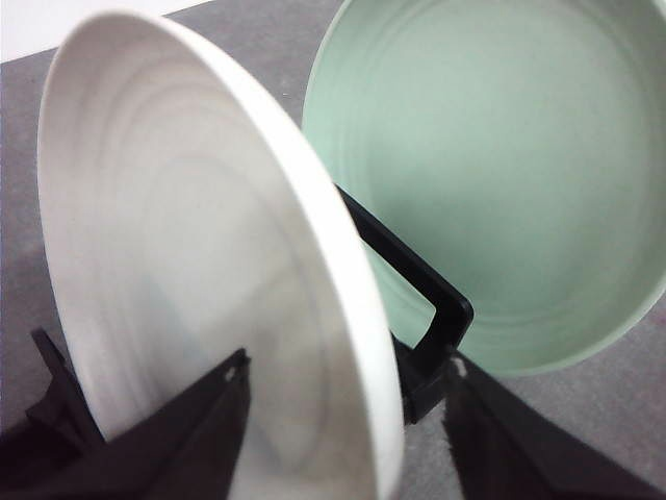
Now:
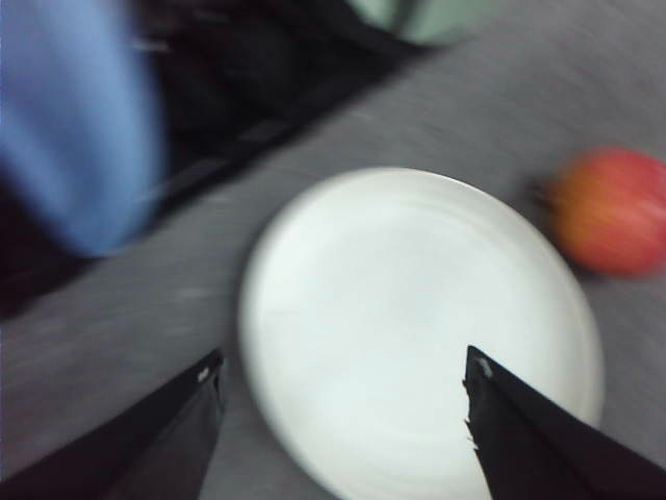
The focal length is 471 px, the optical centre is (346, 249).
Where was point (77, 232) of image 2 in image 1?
out of view
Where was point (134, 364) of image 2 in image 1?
out of view
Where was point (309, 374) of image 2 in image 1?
out of view
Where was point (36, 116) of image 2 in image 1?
out of view
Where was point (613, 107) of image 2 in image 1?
out of view
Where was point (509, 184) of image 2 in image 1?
out of view
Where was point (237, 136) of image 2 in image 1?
out of view
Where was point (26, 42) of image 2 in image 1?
out of view
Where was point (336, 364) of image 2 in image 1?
out of view
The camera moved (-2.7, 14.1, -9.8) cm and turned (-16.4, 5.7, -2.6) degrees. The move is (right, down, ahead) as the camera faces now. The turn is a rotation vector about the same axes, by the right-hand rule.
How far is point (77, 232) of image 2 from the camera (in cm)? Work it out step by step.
Same point in image 1: out of view, so can't triangulate
Depth: about 25.7 cm
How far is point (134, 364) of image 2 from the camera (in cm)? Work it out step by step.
Same point in image 1: out of view, so can't triangulate
Depth: about 26.7 cm
